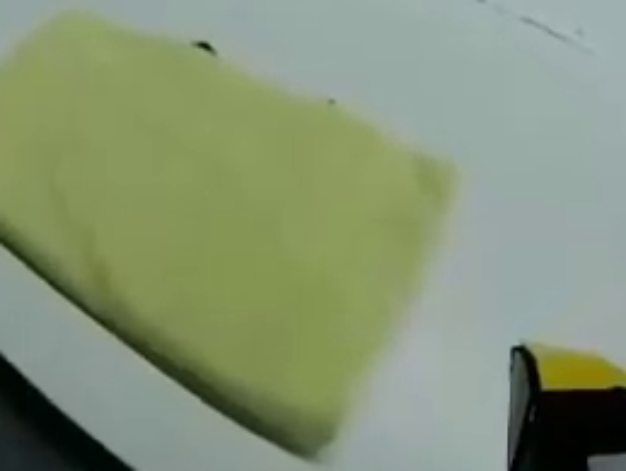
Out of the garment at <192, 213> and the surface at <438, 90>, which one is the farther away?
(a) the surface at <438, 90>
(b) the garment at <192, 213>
a
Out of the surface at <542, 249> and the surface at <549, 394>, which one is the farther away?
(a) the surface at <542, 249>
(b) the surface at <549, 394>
a
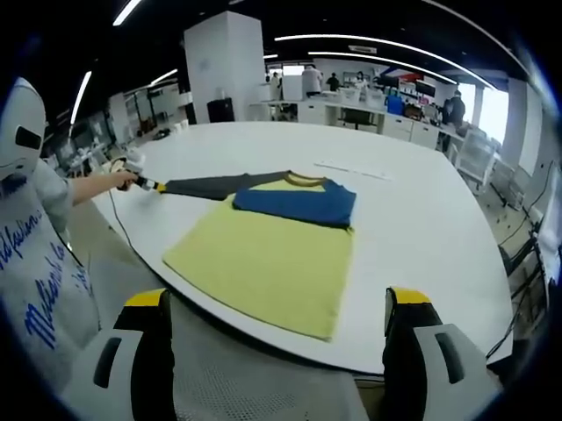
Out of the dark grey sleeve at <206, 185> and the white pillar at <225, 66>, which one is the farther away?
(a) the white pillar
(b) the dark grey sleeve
a
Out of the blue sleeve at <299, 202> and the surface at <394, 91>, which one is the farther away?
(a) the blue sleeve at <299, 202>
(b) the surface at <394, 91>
b
